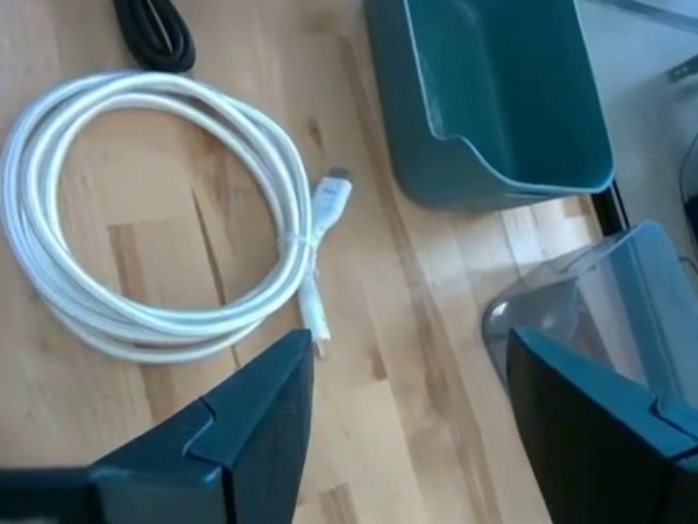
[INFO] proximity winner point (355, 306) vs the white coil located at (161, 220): The white coil located at (161, 220).
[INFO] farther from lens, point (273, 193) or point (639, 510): Point (273, 193).
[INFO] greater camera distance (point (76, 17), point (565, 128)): Point (565, 128).
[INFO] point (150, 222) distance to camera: 264 mm.
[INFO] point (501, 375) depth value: 364 mm.
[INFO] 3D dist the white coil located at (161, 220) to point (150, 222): 6 mm.
